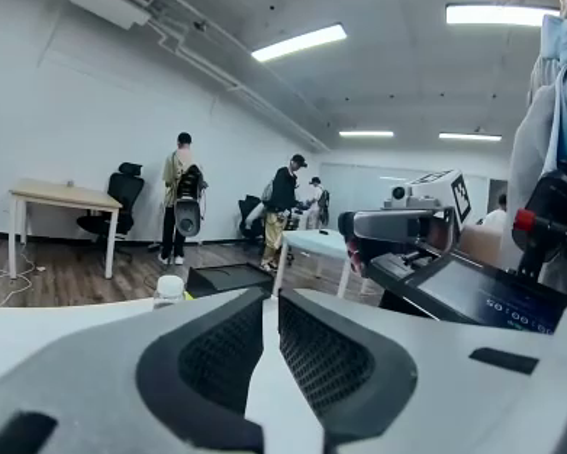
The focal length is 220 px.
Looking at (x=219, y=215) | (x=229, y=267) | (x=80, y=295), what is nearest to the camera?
(x=229, y=267)

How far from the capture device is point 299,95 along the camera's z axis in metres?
3.352

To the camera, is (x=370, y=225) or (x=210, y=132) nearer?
(x=370, y=225)

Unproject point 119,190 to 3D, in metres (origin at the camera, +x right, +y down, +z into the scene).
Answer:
(-1.986, -0.373, 2.242)

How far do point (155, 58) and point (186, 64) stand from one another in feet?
1.696

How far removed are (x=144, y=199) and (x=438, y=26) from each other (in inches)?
185.78

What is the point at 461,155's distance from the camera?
4.173 metres

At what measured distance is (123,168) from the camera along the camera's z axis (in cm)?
226.2

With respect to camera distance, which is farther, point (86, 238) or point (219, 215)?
point (219, 215)

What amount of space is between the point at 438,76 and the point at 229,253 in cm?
483.9

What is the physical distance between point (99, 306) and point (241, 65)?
420.6 centimetres

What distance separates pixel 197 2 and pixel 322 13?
1.757 meters

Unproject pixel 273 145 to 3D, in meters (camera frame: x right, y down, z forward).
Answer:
(-0.222, -1.833, 4.717)

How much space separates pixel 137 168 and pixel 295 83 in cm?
364.6

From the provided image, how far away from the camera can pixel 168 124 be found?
2702mm

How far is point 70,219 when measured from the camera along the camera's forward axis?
2007mm

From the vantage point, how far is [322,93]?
4.387m

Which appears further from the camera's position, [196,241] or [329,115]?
[329,115]

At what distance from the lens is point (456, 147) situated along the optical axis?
4231 mm

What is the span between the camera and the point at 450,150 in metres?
4.320

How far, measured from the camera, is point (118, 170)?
2337 millimetres

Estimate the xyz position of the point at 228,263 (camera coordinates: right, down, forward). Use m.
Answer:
(-0.814, 0.555, 3.250)

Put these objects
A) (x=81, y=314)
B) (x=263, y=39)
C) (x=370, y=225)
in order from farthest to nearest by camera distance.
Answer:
(x=263, y=39) → (x=81, y=314) → (x=370, y=225)
